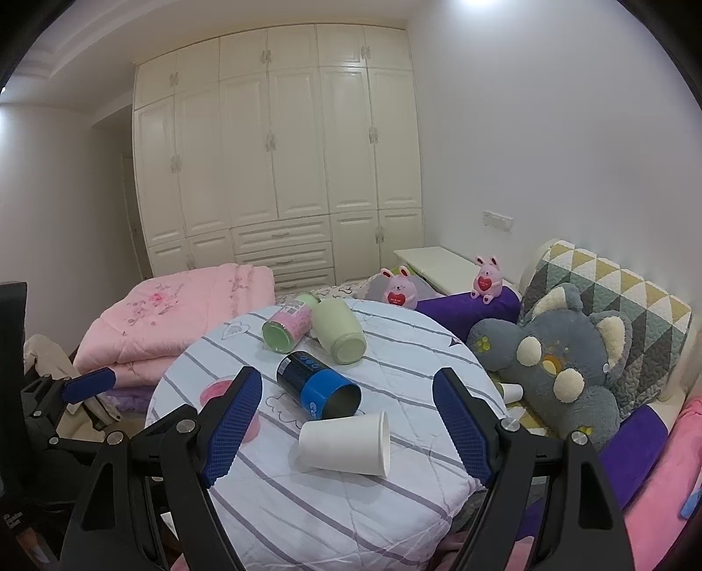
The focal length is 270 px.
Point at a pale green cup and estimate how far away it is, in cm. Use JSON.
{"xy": [334, 324], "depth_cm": 43.7}
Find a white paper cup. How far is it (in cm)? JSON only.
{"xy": [354, 445], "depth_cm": 22.6}
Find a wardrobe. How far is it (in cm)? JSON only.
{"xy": [276, 143], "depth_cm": 172.9}
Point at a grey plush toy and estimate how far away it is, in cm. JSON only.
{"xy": [566, 357], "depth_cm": 53.8}
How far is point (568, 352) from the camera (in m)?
0.536
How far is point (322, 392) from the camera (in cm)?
29.9
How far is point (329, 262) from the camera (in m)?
2.194
